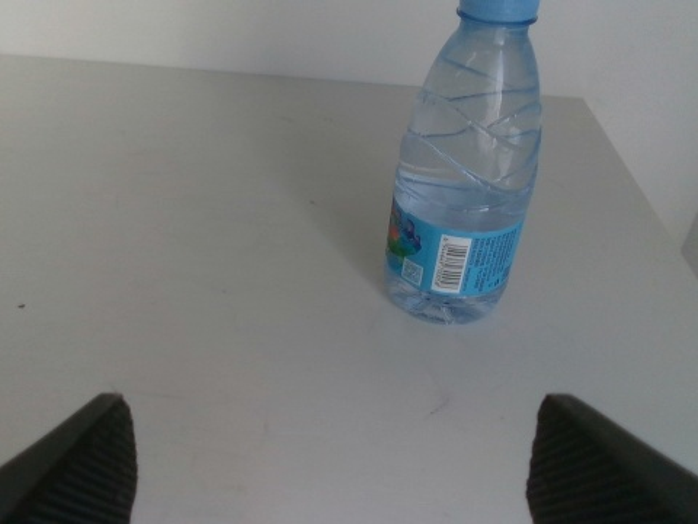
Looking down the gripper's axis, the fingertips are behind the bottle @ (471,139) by 17.9 cm.
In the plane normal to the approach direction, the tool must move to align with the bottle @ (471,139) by 6.5 cm right and 2.6 cm up.
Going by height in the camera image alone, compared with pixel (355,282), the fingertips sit lower.
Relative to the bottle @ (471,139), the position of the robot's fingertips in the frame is lower.
